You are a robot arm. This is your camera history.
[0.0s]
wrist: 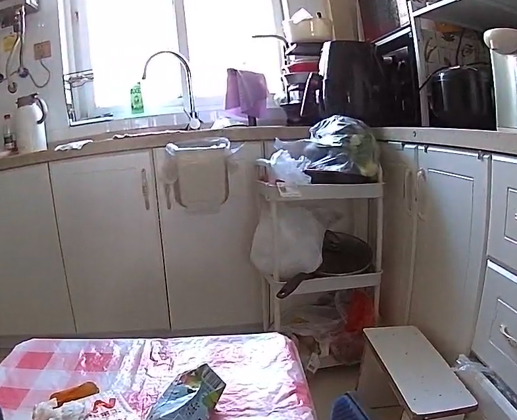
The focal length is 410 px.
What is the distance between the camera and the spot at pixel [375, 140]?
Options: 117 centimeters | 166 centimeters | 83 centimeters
117 centimeters
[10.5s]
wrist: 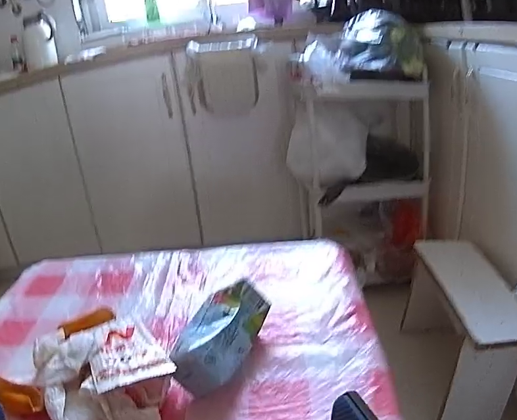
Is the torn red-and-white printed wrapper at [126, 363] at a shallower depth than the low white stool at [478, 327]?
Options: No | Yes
Yes
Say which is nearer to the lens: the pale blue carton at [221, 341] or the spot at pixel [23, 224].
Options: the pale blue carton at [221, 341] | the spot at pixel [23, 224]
the pale blue carton at [221, 341]
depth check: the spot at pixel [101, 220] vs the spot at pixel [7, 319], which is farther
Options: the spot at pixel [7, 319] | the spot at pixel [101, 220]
the spot at pixel [101, 220]
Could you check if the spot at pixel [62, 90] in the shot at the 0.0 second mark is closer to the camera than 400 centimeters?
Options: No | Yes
Yes
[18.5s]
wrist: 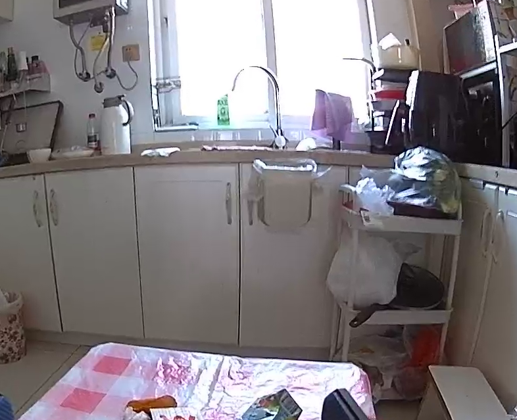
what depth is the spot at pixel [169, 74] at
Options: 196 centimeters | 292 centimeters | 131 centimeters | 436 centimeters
196 centimeters
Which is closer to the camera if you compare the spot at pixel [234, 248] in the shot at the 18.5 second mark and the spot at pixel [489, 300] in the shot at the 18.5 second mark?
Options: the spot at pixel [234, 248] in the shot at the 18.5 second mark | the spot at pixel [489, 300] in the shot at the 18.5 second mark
the spot at pixel [489, 300] in the shot at the 18.5 second mark
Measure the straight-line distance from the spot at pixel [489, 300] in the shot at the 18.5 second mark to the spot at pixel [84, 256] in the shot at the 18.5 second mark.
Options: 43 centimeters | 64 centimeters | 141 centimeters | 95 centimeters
141 centimeters
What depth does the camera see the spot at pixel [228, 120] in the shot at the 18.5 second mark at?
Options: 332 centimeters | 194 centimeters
194 centimeters
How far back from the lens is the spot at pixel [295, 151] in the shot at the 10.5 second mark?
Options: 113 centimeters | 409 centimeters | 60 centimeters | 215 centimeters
113 centimeters
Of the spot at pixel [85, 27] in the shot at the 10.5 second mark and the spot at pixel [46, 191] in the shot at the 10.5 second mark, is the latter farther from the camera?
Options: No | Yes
No
